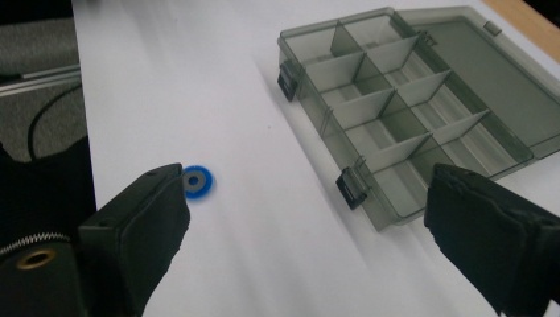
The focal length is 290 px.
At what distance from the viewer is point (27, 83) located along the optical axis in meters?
1.091

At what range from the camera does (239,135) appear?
10.16 inches

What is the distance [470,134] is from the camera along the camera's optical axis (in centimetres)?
26.3

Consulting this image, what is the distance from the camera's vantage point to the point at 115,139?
0.248m

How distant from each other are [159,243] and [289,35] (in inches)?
9.57

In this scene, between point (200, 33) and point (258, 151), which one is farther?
point (200, 33)

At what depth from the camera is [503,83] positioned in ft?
1.001

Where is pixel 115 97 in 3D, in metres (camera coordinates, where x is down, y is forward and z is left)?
(-0.058, 0.271, 0.156)

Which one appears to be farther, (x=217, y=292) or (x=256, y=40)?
(x=256, y=40)

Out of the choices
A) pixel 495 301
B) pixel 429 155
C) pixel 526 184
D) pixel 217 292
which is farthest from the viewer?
pixel 526 184

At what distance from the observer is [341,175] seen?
0.223m

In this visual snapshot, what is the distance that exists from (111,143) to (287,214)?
163mm

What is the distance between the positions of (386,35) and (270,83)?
0.144 metres

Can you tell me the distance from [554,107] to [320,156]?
0.253m

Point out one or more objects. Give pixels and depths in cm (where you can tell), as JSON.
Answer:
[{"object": "box", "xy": [390, 112], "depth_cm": 25.7}, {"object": "ring", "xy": [197, 181]}]

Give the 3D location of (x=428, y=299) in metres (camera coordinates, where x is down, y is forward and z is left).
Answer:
(0.099, 0.201, -0.105)

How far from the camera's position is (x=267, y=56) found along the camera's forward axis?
1.021ft

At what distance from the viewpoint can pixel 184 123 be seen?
26.1 centimetres
